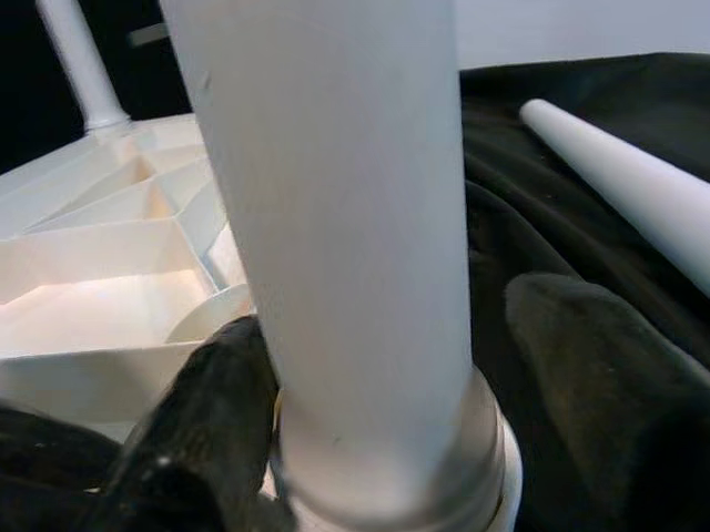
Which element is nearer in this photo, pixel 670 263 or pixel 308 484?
pixel 308 484

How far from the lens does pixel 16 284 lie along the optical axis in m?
0.251

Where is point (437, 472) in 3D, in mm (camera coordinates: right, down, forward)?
(13, 35, 74)

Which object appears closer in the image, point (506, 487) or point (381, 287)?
point (381, 287)

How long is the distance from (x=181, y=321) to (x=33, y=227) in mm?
174

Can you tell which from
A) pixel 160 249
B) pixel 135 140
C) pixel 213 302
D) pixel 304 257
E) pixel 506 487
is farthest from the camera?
pixel 135 140

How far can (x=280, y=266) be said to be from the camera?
0.203 feet

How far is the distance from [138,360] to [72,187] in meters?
0.265

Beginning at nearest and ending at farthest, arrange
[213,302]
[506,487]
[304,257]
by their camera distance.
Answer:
[304,257] → [506,487] → [213,302]

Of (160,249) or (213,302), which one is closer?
(213,302)

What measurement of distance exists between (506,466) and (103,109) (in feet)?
1.854

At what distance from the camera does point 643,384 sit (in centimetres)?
5.9

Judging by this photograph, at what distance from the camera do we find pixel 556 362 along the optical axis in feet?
0.254

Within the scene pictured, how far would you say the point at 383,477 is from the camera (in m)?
0.073

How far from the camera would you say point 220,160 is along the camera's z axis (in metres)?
0.060

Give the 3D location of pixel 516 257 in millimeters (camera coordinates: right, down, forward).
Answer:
(81, -1, 228)

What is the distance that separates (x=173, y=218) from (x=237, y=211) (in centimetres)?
22.4

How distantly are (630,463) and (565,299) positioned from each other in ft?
0.088

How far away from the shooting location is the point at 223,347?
0.247ft

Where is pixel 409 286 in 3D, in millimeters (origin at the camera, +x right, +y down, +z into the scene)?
(7, 4, 61)

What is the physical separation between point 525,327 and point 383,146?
5.3cm

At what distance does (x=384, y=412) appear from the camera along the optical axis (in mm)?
68

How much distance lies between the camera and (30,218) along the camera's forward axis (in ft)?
0.959
